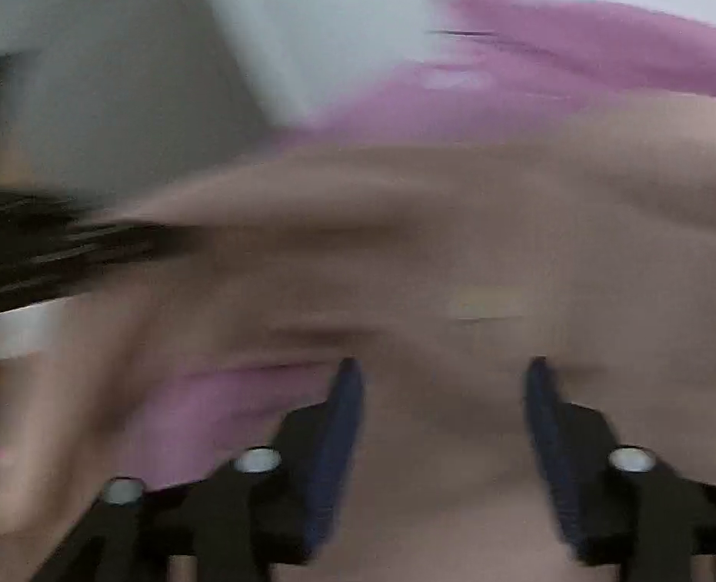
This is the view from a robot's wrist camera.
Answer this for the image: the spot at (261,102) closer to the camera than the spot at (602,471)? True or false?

false

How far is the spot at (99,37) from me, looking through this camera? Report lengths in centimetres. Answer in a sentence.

I'd estimate 95.5 centimetres.

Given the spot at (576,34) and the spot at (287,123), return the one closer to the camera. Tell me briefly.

Going with the spot at (576,34).

